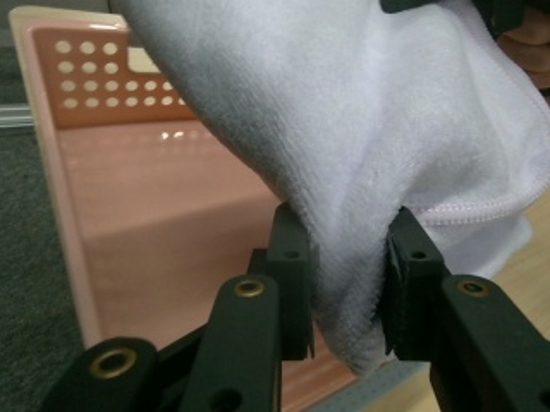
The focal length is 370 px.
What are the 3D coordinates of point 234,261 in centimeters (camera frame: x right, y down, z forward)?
(-3.0, 4.2, 28.4)

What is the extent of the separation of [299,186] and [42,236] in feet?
3.895

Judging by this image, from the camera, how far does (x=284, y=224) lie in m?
0.092

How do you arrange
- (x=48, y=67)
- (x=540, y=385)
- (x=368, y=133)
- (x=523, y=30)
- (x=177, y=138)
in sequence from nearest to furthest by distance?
(x=540, y=385) < (x=368, y=133) < (x=523, y=30) < (x=48, y=67) < (x=177, y=138)

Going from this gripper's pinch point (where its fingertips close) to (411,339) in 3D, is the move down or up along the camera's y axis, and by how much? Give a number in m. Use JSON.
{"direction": "down", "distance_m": 0.021}

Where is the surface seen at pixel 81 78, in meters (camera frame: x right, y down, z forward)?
(-0.149, -0.099, 0.300)

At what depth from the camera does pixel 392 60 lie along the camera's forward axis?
112 millimetres

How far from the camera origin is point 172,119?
0.361 m

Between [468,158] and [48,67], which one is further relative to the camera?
[48,67]

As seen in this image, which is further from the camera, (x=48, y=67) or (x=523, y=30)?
(x=48, y=67)

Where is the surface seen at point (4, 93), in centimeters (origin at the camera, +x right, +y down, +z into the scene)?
(-85.8, -35.9, 125.3)

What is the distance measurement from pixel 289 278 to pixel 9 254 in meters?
1.180

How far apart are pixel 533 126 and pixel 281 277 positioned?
0.467 ft

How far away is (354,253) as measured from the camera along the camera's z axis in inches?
3.49

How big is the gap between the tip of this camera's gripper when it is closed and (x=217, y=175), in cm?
23.5

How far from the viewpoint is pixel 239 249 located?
292 millimetres

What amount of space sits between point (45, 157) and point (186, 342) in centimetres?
18.2

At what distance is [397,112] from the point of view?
0.115m

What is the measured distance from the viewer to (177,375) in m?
0.066

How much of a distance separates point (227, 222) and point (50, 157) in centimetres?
13.4

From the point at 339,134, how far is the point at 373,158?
11 millimetres

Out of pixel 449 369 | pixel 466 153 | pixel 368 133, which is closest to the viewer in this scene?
pixel 449 369

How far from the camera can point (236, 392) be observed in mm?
49

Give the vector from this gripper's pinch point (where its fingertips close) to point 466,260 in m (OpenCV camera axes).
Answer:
(0.055, 0.013, 0.026)

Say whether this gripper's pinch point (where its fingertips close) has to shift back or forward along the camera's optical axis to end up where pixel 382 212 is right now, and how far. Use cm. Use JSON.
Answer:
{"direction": "back", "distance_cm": 2.4}

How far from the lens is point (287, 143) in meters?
0.090
